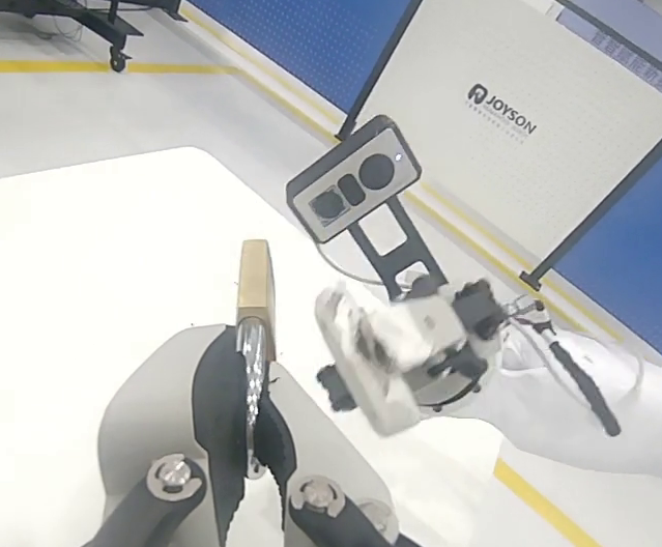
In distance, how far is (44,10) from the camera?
7.200ft

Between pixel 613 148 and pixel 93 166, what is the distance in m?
2.72

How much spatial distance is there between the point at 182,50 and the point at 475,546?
304.5cm

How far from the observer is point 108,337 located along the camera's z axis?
411 mm

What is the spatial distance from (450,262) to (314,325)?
2.34 metres

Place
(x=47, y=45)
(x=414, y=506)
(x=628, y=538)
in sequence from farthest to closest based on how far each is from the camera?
(x=47, y=45), (x=628, y=538), (x=414, y=506)

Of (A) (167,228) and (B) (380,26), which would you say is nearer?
(A) (167,228)

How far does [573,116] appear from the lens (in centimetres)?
273.8

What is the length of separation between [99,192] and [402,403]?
1.640 feet

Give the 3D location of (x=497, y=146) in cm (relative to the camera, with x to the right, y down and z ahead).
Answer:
(87.4, -65.6, 292.6)

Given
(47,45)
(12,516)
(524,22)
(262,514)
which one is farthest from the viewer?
(524,22)

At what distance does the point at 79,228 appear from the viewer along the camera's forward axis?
0.50 m

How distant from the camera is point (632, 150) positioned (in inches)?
105.32

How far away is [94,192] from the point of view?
0.55m

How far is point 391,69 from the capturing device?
303.3cm

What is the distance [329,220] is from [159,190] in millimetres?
405

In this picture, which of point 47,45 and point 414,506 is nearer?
point 414,506

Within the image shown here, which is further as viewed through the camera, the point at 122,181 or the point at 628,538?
the point at 628,538

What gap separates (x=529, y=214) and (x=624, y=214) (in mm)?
441

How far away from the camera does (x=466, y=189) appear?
3060mm

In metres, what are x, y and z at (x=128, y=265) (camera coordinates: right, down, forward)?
(-0.204, -0.011, 0.493)

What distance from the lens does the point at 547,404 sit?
331 millimetres

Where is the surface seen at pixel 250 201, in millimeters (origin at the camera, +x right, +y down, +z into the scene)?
(-114, -101, 724)
